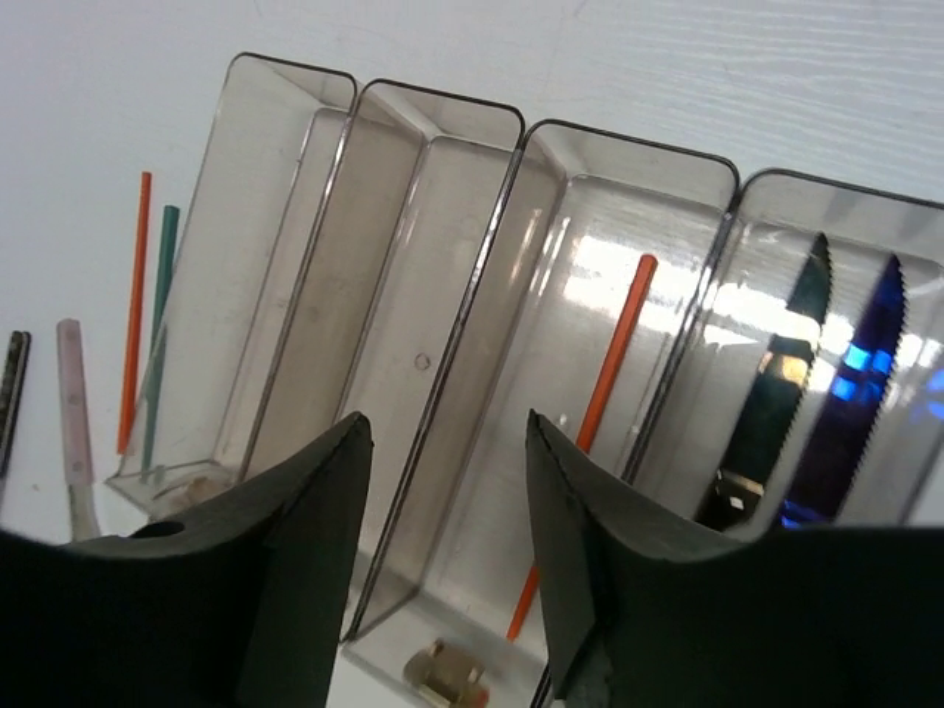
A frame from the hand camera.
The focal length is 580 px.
the black serrated knife seen at 772,404 distance from fingertips: 152 millimetres.
